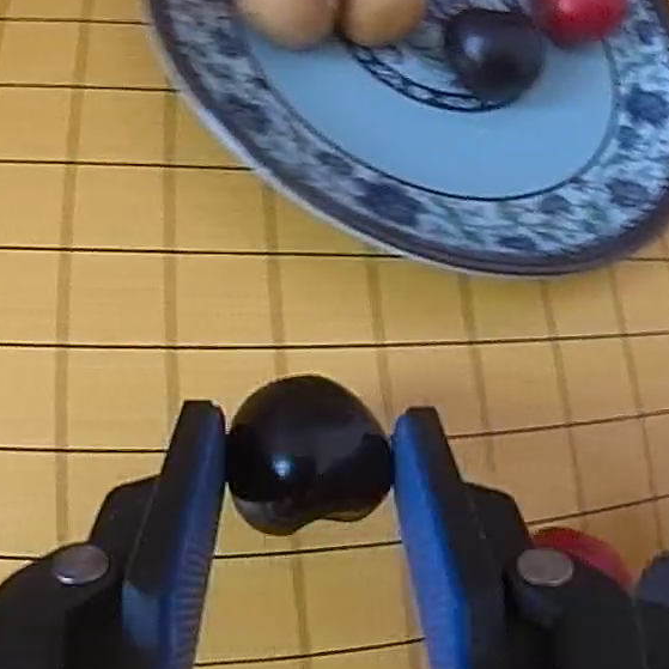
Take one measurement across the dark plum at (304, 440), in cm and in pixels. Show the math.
True span ≈ 2.5 cm
Endpoints: (290, 375), (321, 519)
Span in pixels = sqrt((321 - 290)^2 + (519 - 375)^2) = 147 px
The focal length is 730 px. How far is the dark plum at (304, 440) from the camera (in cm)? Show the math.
Distance from the camera = focal length * true span / span in pixels = 730 * 2.5 / 147 = 12.4 cm
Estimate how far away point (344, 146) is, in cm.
17.9
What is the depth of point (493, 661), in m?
0.067
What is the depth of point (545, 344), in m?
0.176
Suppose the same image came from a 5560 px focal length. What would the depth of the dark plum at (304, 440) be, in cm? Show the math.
Distance from the camera = focal length * true span / span in pixels = 5560 * 2.5 / 147 = 94.6 cm
